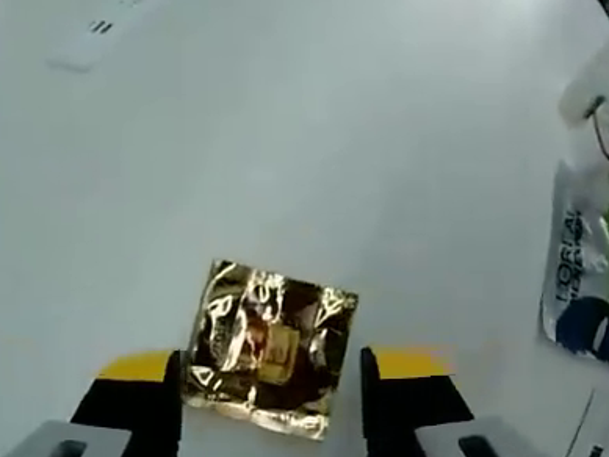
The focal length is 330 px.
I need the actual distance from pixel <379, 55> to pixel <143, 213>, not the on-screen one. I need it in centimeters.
About 16.7 centimetres, straight-line.
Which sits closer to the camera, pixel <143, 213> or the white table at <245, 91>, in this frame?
Pixel <143, 213> is closer.
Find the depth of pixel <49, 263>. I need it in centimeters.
12.4 centimetres from the camera.
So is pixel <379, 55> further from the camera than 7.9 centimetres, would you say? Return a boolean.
True
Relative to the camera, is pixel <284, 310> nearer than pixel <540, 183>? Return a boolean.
True
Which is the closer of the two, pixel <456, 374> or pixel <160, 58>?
Pixel <456, 374>, I think.
